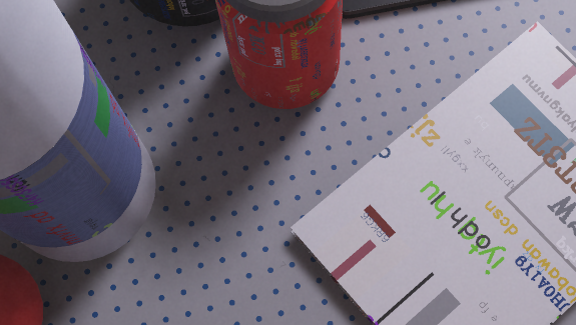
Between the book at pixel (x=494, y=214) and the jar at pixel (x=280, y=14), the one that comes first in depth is the jar.
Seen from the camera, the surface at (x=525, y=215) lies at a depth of 0.470 metres.
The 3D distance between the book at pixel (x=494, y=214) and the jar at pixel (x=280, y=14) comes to 0.173 metres.
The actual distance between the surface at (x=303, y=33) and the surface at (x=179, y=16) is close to 0.122 metres.
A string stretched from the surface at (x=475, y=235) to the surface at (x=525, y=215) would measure 0.031 metres.
